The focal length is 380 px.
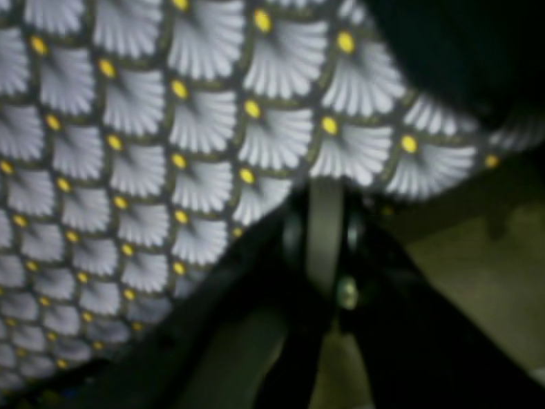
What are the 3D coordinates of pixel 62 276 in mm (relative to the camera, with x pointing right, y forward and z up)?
(-110, 210, -38)

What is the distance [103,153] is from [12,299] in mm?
131

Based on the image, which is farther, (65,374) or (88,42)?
(65,374)

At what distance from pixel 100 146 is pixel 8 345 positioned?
0.182 metres

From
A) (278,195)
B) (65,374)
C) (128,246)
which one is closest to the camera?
(278,195)

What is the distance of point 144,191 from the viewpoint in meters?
0.168

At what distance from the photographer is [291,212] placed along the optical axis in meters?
0.099

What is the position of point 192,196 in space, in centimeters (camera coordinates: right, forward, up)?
(-3.3, 16.2, 0.3)

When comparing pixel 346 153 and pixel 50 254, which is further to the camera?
pixel 50 254

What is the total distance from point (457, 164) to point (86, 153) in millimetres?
145

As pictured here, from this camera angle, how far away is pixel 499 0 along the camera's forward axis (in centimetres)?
9.4

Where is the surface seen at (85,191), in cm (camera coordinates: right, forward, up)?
(-8.1, 17.5, 0.6)

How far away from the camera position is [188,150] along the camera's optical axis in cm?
15.2

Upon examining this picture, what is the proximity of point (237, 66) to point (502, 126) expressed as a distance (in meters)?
0.089

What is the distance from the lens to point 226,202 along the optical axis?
15.9 cm

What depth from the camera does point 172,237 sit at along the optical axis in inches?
6.92

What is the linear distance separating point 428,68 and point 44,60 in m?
0.137

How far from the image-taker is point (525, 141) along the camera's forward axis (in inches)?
4.44

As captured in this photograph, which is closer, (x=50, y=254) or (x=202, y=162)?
(x=202, y=162)

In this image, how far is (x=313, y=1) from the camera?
0.376ft

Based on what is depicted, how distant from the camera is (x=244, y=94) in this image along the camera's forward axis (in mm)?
135

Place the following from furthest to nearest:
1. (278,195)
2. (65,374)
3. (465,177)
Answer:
(65,374)
(278,195)
(465,177)

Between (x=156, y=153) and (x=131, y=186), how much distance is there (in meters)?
0.022
